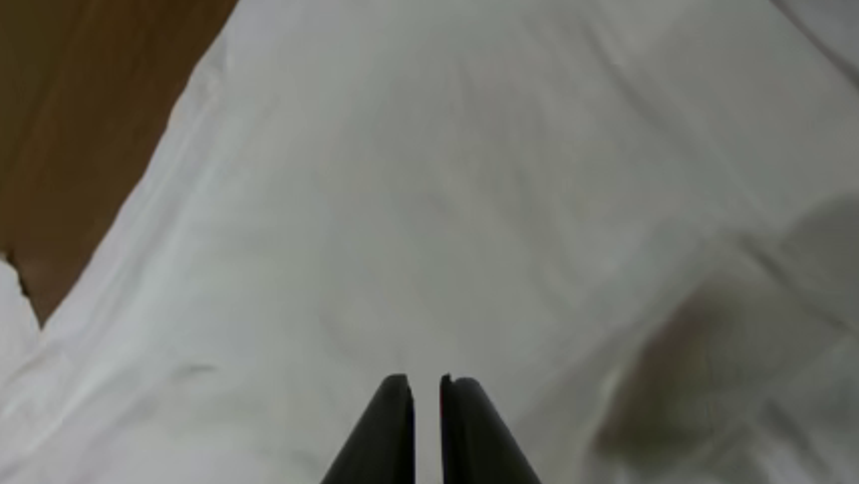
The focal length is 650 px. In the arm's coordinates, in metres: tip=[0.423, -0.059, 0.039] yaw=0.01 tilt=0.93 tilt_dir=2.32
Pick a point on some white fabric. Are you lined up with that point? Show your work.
White fabric: pixel (508, 99)
Spot straight below the gripper: (607, 377)
Error right in the image: about -0.022 m
Error up in the image: about 0.063 m
Image right, in the arm's axes = (cos(yaw), sin(yaw)) = (cos(0.01), sin(0.01)) = (1.000, 0.010)
Image up, in the arm's axes = (-sin(yaw), cos(yaw)) = (-0.010, 1.000)
Move = error right * image right + error up * image up = -0.022 * (1.000, 0.010) + 0.063 * (-0.010, 1.000) = (-0.023, 0.063) m
Target = tip + move = (0.423, -0.059) + (-0.023, 0.063) = (0.400, 0.004) m
Length of the move = sqrt((-0.023)^2 + 0.063^2) = 0.067 m
Lined up (within 0.02 m)? 0.067 >= 0.02, so no
